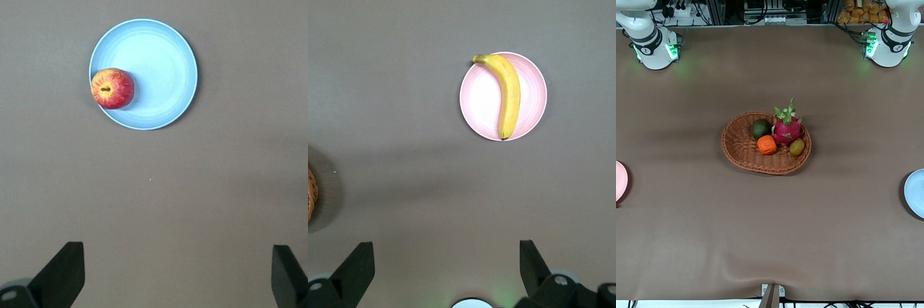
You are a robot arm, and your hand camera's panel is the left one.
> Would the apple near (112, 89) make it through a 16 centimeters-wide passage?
yes
